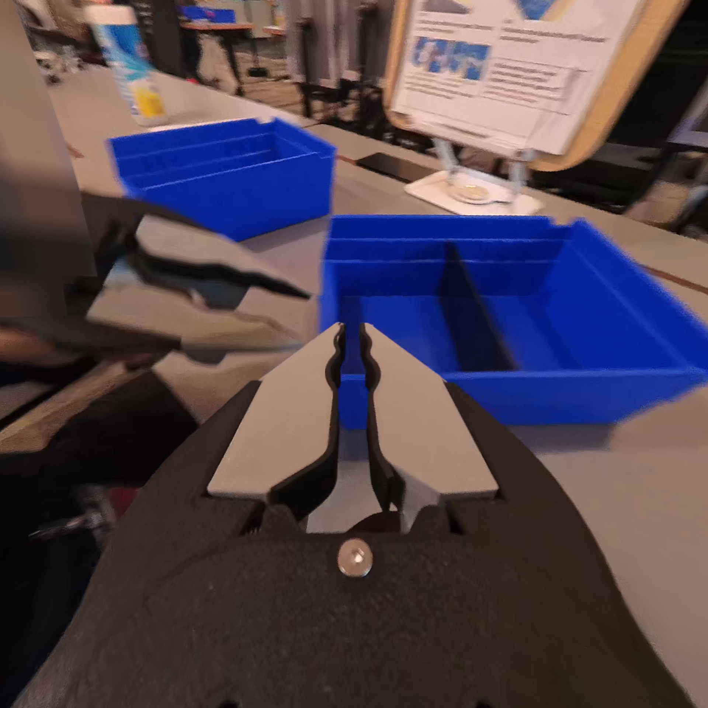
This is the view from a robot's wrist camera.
more remote of the dark flat slab at (394, 166) and the grey table at (613, 536) - The dark flat slab.
the spot at (363, 456) or the spot at (228, 173) nearer camera - The spot at (363, 456).
depth order the white cap at (112, 16) vs the spot at (347, 44) - farther - The spot at (347, 44).
less depth (the board bearing printed sheets at (509, 69) vs the spot at (252, 474)) - The spot at (252, 474).
the white cap at (112, 16) ↔ the spot at (228, 173) distance - 71.9 centimeters.
